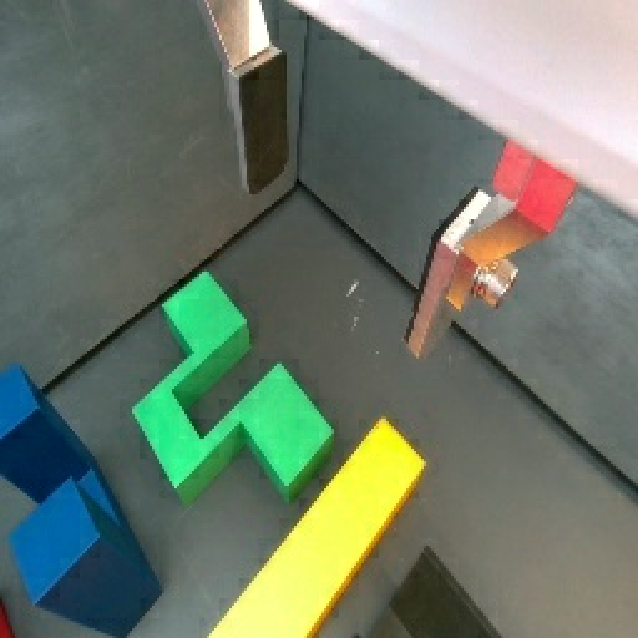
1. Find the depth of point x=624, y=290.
9.6 in
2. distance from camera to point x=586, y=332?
10.9 in
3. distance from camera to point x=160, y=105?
13.0 in
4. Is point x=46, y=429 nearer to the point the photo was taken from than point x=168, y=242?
yes
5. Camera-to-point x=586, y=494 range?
11.2 in
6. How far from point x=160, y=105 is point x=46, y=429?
8.5 in
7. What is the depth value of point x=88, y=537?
6.9 in
